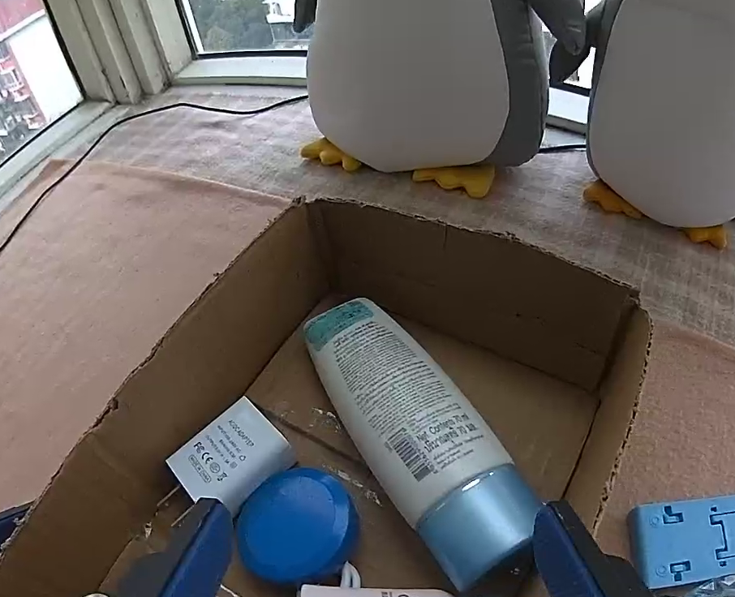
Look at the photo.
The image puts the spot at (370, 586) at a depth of 0.17 m.
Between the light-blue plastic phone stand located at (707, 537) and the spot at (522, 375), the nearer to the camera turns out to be the light-blue plastic phone stand located at (707, 537).
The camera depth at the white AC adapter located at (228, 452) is 0.19 m.
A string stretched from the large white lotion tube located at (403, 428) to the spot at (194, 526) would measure 0.10 m.
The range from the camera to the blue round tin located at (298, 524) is 0.17 m.
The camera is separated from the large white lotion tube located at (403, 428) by 0.18 m.
